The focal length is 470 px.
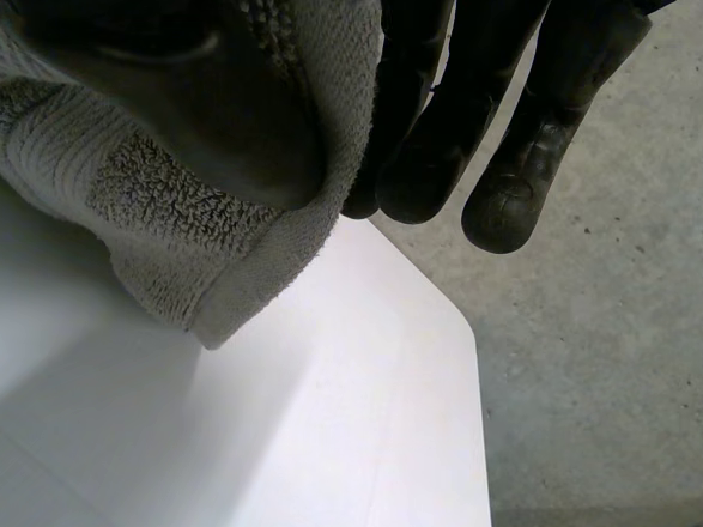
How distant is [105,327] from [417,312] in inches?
15.54

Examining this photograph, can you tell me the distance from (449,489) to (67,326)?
0.31 meters

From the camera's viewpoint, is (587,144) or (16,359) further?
(587,144)

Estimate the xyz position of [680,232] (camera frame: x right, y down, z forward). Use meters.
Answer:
(0.434, -0.040, 0.616)

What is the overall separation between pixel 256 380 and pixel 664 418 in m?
0.69

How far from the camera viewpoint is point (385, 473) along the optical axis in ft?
1.11

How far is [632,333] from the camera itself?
0.68 m

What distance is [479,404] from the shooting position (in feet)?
1.77

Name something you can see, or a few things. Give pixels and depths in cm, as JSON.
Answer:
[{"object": "concrete floor", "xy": [617, 331], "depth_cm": 68.1}]

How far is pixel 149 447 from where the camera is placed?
8.88 inches

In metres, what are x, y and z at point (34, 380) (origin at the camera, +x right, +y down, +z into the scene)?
(-0.140, 0.052, 0.207)

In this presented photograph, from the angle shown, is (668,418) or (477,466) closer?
(477,466)

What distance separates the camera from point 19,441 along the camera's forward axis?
188 millimetres

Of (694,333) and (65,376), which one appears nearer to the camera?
(65,376)

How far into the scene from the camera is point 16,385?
0.658 ft

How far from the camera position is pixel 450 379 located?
1.727 ft

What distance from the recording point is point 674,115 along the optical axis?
0.57 meters

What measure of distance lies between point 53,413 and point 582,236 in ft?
2.08
